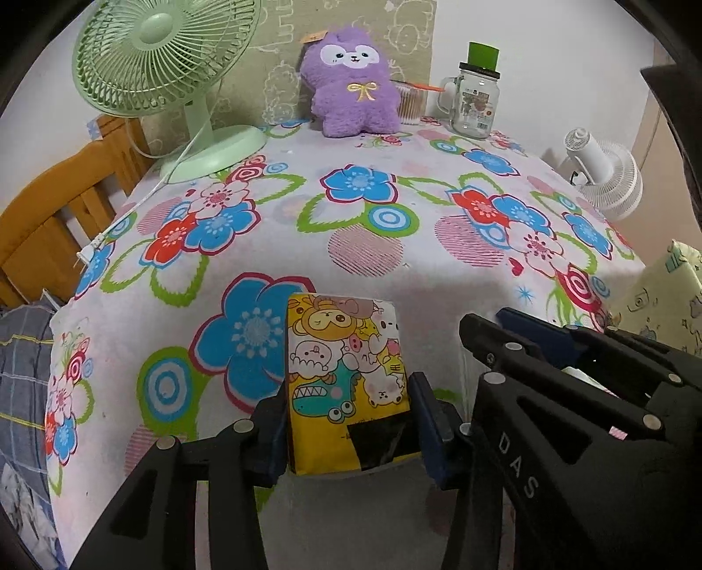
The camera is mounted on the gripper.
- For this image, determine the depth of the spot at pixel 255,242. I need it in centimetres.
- 20.0cm from the camera.
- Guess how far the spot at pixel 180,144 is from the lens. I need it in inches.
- 14.4in, roughly.
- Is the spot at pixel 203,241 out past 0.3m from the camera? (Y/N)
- N
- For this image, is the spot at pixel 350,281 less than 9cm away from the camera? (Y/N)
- N
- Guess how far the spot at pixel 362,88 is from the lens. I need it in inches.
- It's roughly 11.6in from the lens.
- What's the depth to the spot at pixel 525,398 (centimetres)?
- 6.2cm from the camera.
